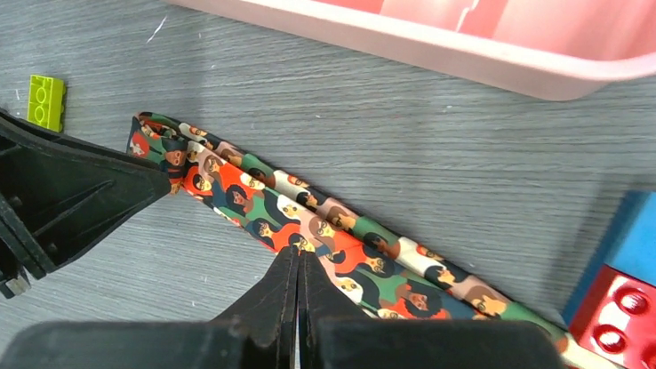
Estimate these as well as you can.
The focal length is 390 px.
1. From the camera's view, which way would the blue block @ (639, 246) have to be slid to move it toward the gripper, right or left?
Left
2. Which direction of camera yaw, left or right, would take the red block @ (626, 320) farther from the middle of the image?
Left
